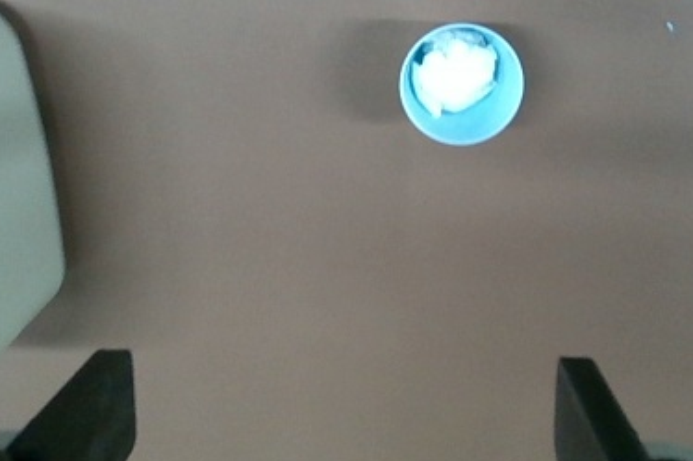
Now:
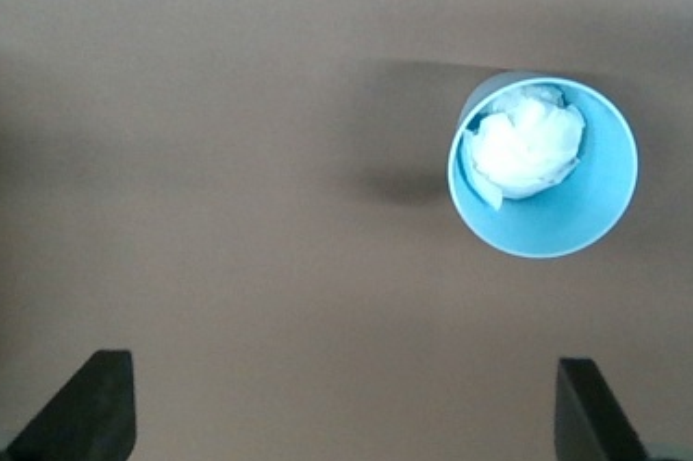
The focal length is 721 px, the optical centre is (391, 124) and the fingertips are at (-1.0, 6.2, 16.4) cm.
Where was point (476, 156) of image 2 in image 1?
[421, 80]
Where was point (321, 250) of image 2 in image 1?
[321, 158]
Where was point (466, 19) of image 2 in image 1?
out of view
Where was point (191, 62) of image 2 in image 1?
[225, 26]
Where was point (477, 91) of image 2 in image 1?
[424, 38]
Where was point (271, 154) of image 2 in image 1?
[283, 90]
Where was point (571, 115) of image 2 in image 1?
[487, 51]
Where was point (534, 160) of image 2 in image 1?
[462, 82]
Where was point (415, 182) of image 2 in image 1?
[386, 106]
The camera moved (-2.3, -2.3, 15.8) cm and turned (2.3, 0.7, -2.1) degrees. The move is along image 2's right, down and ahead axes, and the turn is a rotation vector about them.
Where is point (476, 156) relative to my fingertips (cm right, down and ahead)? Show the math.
Match in image 1: (421, 80)
Lens distortion: small
Corrected for the turn = (421, 80) rotated by (-2.3, -0.7, 2.1) degrees = (413, 110)
Shift in x = 413 - 476 = -63 px
Pixels from centre = 413 - 391 = 22 px
Depth = (focal length · move right - pixels from centre · move ahead) / shift = (721 · (-2.3) - 22 · 15.8) / (-63) = (-1658.3 - 347.6) / (-63) = -2005.9 / (-63) = 31.8 cm
Right of the camera = (x - centre x) · depth / focal length = (476 - 391) · 31.8 / 721 = 3.7 cm
Down from the camera = (y - centre y) · depth / focal length = (156 - 124) · 31.8 / 721 = 1.4 cm
From the fingertips = (right, down, depth) - fingertips = (3.7, 1.4, 31.8) - (-1.0, 6.2, 16.4) = (4.7, -4.8, 15.4) cm
Between the fingers? no
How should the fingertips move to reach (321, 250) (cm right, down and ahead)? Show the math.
Match in image 1: (321, 158)
Lens distortion: small
Corrected for the turn = (321, 158) rotated by (-2.3, -0.7, 2.1) degrees = (310, 184)
Shift in y = 184 - 250 = -66 px
Pixels from centre = 184 - 124 = 60 px
Depth = (focal length · move down - pixels from centre · move ahead) / shift = (721 · (-2.3) - 60 · 15.8) / (-66) = (-1658.3 - 948) / (-66) = -2606.3 / (-66) = 39.5 cm
Right of the camera = (x - centre x) · depth / focal length = (321 - 391) · 39.5 / 721 = -3.8 cm
Down from the camera = (y - centre y) · depth / focal length = (250 - 124) · 39.5 / 721 = 6.9 cm
From the fingertips = (right, down, depth) - fingertips = (-3.8, 6.9, 39.5) - (-1.0, 6.2, 16.4) = (-2.8, 0.7, 23.1) cm
Between the fingers? no
